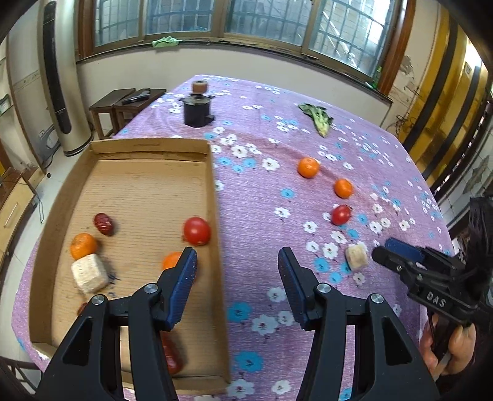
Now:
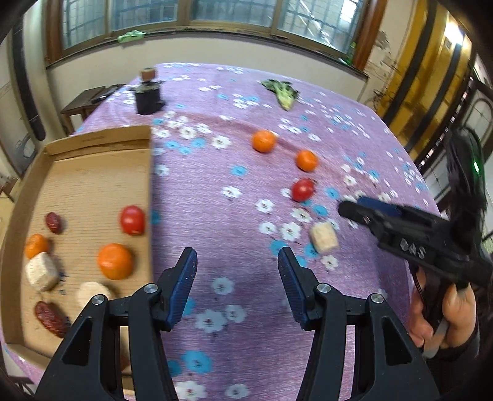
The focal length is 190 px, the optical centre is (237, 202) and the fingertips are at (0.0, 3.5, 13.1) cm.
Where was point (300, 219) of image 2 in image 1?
[338, 240]
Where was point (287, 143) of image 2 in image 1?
[326, 171]
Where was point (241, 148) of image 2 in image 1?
[288, 172]
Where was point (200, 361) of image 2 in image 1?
[252, 361]
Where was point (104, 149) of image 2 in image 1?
[157, 156]
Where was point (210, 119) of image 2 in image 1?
[259, 140]
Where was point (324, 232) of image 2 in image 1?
[357, 252]
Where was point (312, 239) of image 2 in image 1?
[347, 258]
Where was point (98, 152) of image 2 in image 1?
[149, 158]
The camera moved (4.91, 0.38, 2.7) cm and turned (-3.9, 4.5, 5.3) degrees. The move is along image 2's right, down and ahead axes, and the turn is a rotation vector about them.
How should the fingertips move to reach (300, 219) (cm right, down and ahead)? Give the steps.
Match in image 1: (338, 240)
Lens distortion: too large to triangulate
Estimated depth ~ 22.3 cm
Right of the camera ~ 7.8 cm
Down from the camera ~ 2.1 cm
From the fingertips = (right, down, depth) - fingertips = (7.8, 2.1, 22.3) - (0.0, 3.5, 13.1) = (7.8, -1.4, 9.2) cm
Between the fingers? no
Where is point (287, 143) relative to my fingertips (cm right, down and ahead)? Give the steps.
Match in image 1: (326, 171)
Lens distortion: too large to triangulate
Estimated depth ~ 29.1 cm
Right of the camera ~ 8.1 cm
Down from the camera ~ -9.5 cm
From the fingertips = (right, down, depth) - fingertips = (8.1, -9.5, 29.1) - (0.0, 3.5, 13.1) = (8.1, -13.0, 16.0) cm
Between the fingers? no
